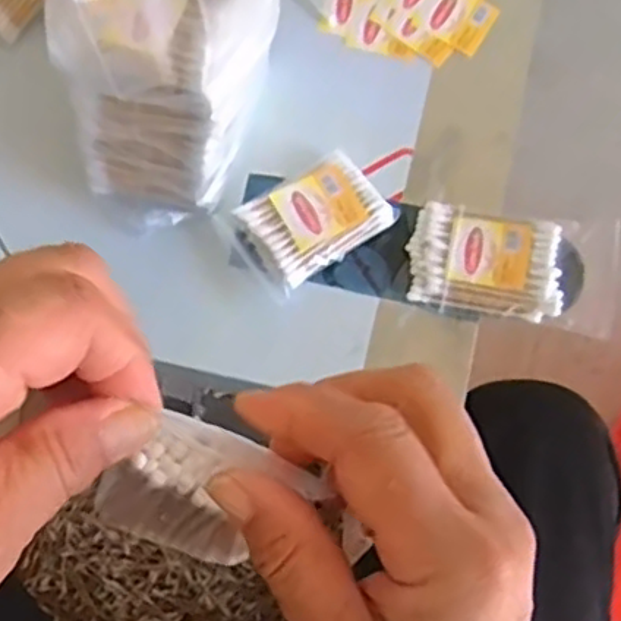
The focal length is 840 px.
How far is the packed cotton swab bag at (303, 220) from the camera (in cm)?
47.6
